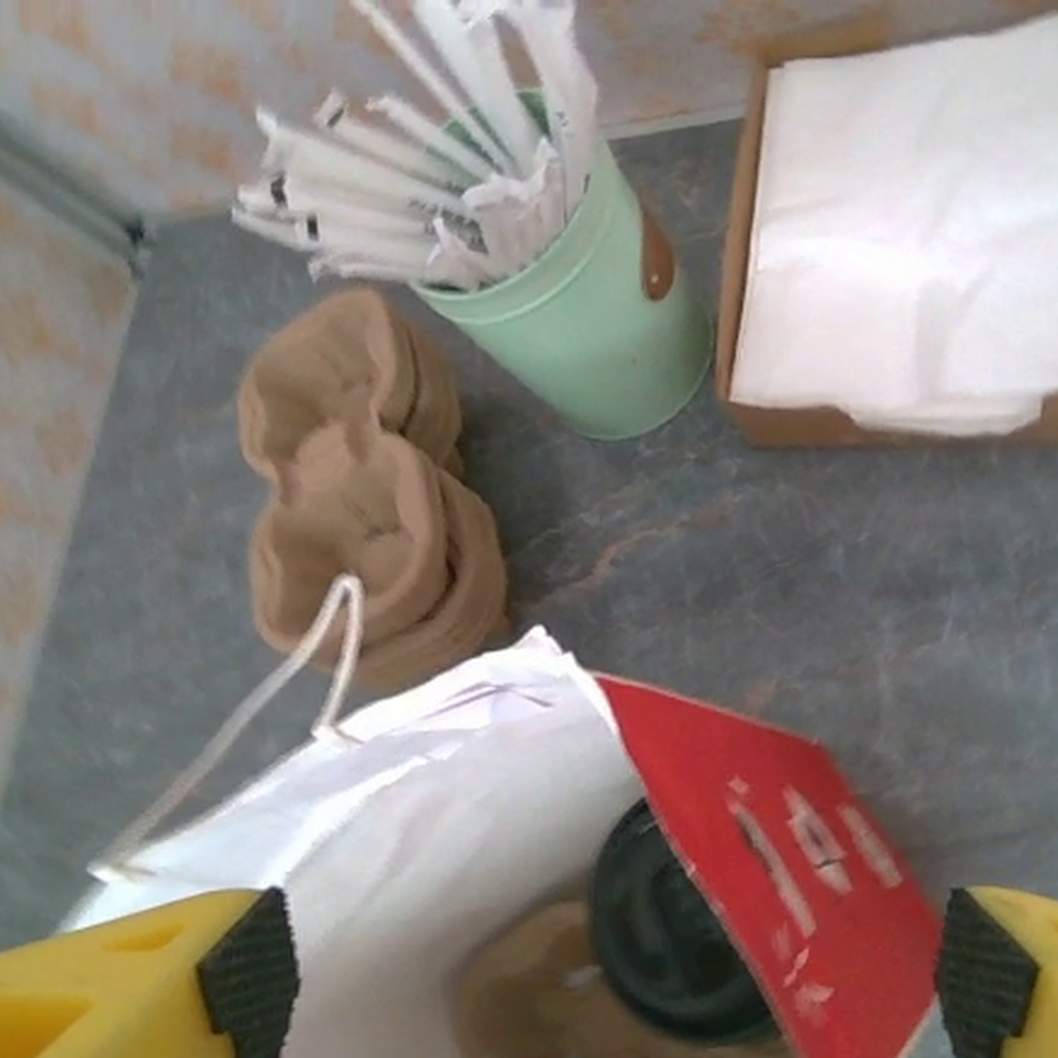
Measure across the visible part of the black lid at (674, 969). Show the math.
True span ≈ 7.4 cm
Opposite edges: (600, 850), (720, 1043)
Span in pixels = √((720 - 600)² + (1043 - 850)²) = 227 px
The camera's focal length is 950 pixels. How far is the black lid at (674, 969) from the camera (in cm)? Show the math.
Distance from the camera = focal length · true span / span in pixels = 950 · 7.4 / 227 = 31.0 cm
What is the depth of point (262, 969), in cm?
8.8
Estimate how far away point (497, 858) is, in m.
0.380
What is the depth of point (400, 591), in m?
0.421
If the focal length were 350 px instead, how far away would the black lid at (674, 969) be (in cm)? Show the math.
Distance from the camera = focal length · true span / span in pixels = 350 · 7.4 / 227 = 11.4 cm
